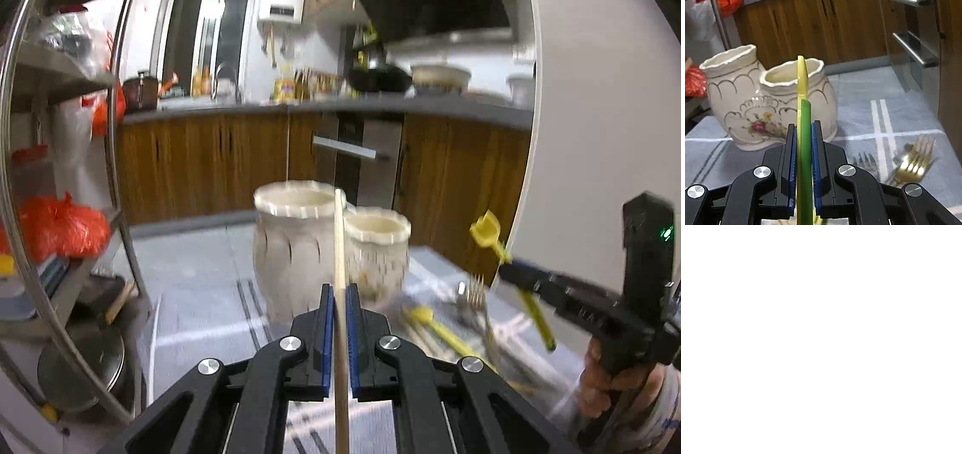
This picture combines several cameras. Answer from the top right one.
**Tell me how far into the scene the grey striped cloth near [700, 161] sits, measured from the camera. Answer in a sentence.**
Measured from the camera, the grey striped cloth near [700, 161] is 29 cm away.

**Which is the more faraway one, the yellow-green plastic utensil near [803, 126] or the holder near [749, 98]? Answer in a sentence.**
Comparing the yellow-green plastic utensil near [803, 126] with the holder near [749, 98], the object at greater depth is the holder.

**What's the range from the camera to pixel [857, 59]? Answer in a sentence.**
Measured from the camera, pixel [857, 59] is 170 cm away.

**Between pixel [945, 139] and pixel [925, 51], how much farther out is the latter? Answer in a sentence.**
Along the optical axis, pixel [925, 51] is offset behind pixel [945, 139] by 49 cm.

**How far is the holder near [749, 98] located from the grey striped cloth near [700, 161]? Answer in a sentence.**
The grey striped cloth near [700, 161] lies at a distance from the holder near [749, 98] of about 14 cm.

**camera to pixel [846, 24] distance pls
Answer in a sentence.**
Relative to the camera, pixel [846, 24] sits at a depth of 154 cm.

